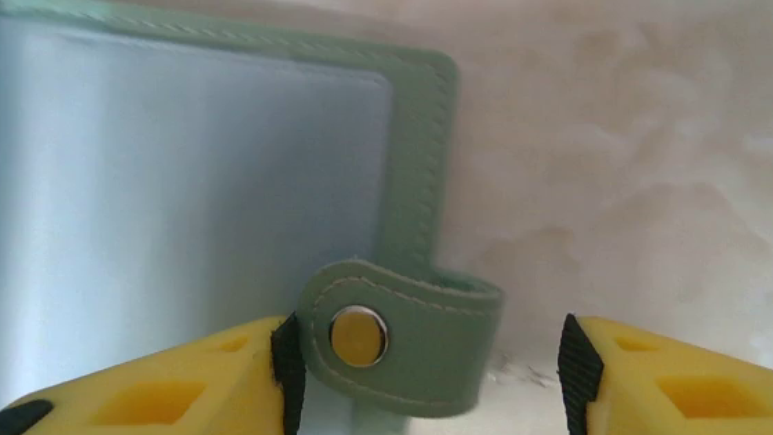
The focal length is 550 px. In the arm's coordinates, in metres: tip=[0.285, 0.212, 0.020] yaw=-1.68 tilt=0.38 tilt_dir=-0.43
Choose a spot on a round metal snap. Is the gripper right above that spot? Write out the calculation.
Round metal snap: pixel (354, 334)
Going straight down, the gripper lands at: (433, 343)
Gap right in the picture ~ -0.014 m
Gap up in the picture ~ 0.001 m
Picture right, in the arm's axes = (cos(yaw), sin(yaw)) = (cos(-1.68), sin(-1.68)) = (-0.109, -0.994)
Picture up, in the arm's axes = (-sin(yaw), cos(yaw)) = (0.994, -0.109)
Move = gap right * picture right + gap up * picture up = -0.014 * (-0.109, -0.994) + 0.001 * (0.994, -0.109) = (0.003, 0.014) m
Target = tip + move = (0.285, 0.212) + (0.003, 0.014) = (0.288, 0.226) m
Length of the move = sqrt(0.003**2 + 0.014**2) = 0.014 m
Lined up (within 0.02 m)? 0.014 < 0.02, so yes
